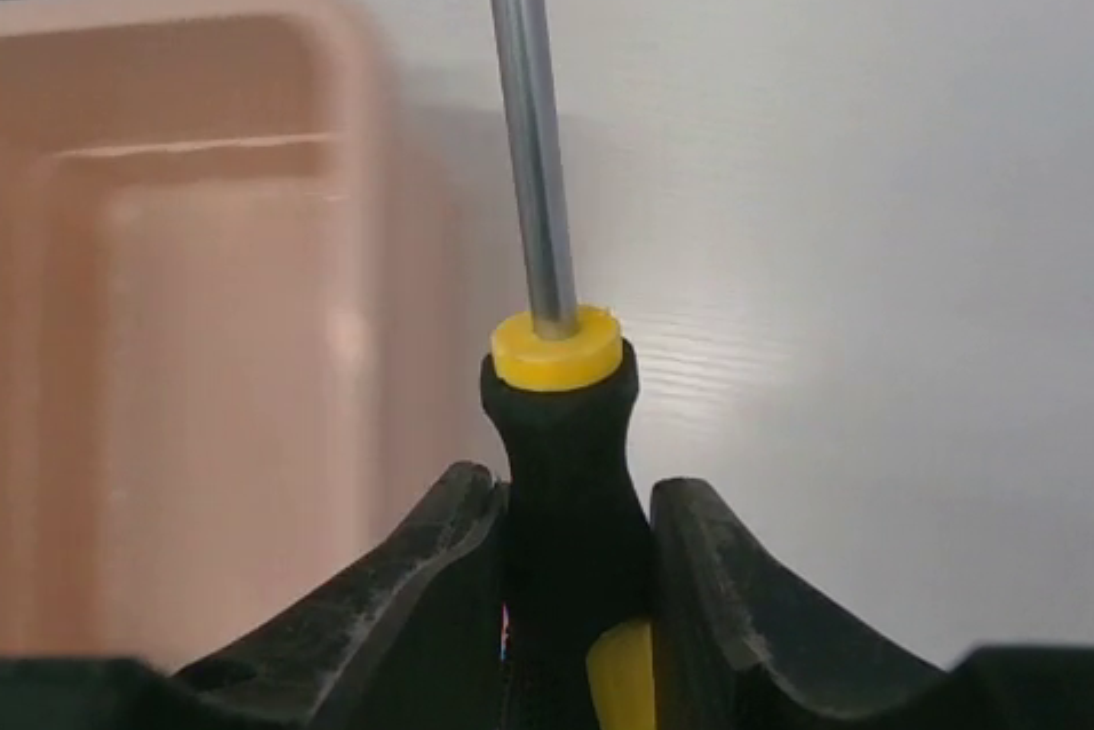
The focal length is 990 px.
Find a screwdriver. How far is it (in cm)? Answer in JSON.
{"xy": [555, 378], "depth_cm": 12.4}
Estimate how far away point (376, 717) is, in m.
0.057
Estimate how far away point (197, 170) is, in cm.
41.9
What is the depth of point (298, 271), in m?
0.420
